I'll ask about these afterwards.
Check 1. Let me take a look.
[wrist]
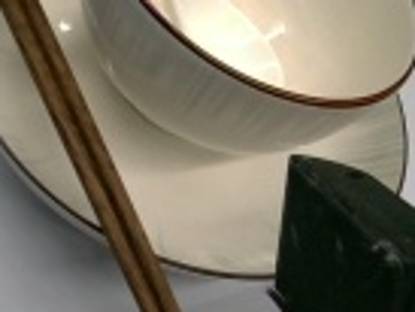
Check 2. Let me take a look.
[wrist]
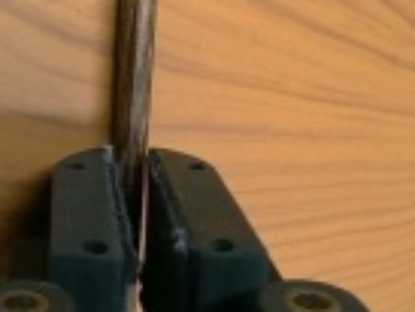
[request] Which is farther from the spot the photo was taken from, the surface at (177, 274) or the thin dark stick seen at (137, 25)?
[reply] the thin dark stick seen at (137, 25)
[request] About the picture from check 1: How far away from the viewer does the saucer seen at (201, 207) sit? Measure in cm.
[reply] around 24.0 centimeters
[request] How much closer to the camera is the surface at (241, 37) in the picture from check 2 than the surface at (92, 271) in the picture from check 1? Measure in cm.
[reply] 8.5 centimeters
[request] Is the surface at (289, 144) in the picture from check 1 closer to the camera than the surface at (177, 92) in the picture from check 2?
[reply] no
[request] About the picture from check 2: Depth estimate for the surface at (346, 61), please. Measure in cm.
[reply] around 15.3 centimeters
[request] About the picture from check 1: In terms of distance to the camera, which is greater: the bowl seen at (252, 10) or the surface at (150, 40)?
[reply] the bowl seen at (252, 10)
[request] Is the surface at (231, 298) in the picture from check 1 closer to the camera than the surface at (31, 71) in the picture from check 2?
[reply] no
